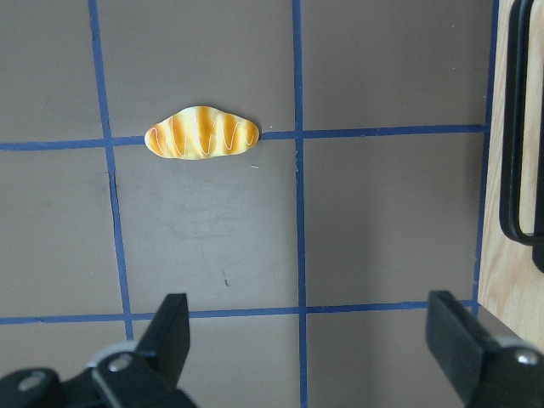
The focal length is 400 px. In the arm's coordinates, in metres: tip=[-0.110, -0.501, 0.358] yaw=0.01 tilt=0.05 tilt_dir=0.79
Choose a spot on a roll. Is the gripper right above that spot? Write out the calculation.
Roll: pixel (203, 134)
Where the gripper would land: (285, 184)
Error right in the picture ~ -0.096 m
Error up in the picture ~ 0.065 m
Picture right, in the arm's axes = (cos(yaw), sin(yaw)) = (cos(0.01), sin(0.01)) = (1.000, 0.010)
Picture up, in the arm's axes = (-sin(yaw), cos(yaw)) = (-0.010, 1.000)
Move = error right * picture right + error up * picture up = -0.096 * (1.000, 0.010) + 0.065 * (-0.010, 1.000) = (-0.097, 0.064) m
Target = tip + move = (-0.110, -0.501) + (-0.097, 0.064) = (-0.207, -0.437) m
Length of the move = sqrt((-0.097)**2 + 0.064**2) = 0.116 m
Lined up (within 0.02 m)? 0.116 >= 0.02, so no
